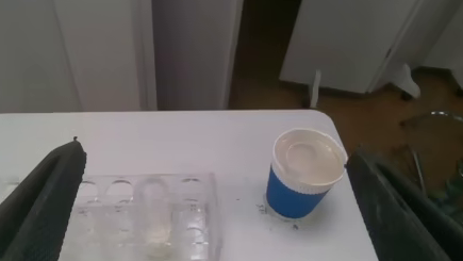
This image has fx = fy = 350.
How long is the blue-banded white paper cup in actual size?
99 mm
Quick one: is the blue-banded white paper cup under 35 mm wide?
no
